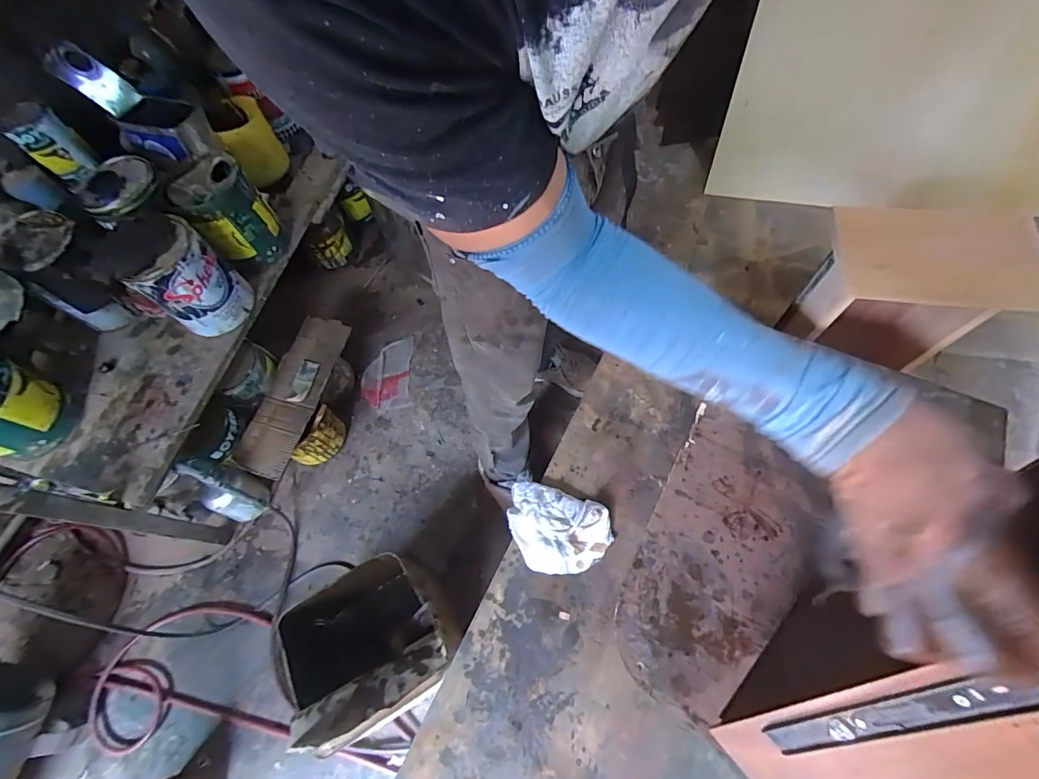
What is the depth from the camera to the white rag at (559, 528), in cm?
70.1
